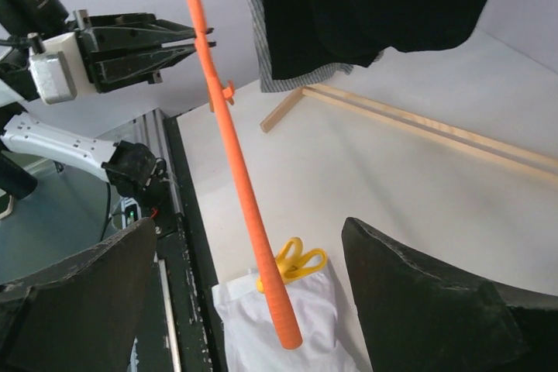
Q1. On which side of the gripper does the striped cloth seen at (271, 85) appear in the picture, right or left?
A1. right

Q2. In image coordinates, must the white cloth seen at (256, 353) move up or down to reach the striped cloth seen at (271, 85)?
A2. up

